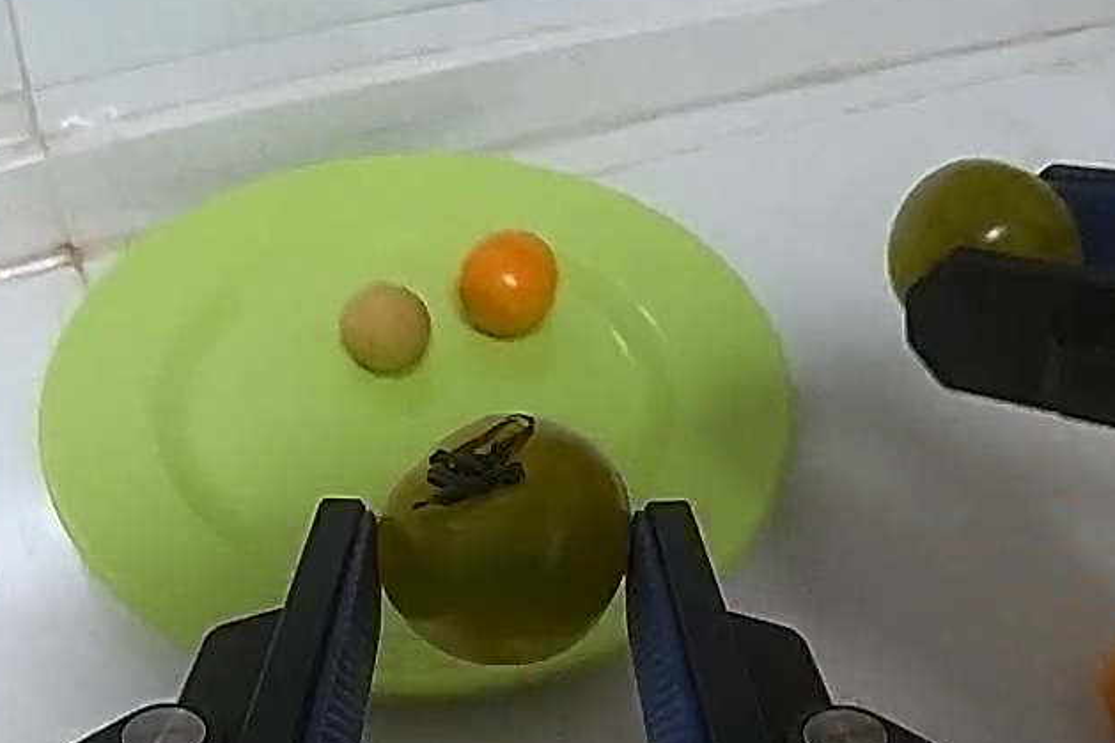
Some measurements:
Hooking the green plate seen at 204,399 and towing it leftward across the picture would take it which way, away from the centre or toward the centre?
away from the centre
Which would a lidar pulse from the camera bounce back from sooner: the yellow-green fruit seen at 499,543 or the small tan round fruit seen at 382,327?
the yellow-green fruit
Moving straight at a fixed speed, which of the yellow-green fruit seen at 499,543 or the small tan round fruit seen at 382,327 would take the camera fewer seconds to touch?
the yellow-green fruit
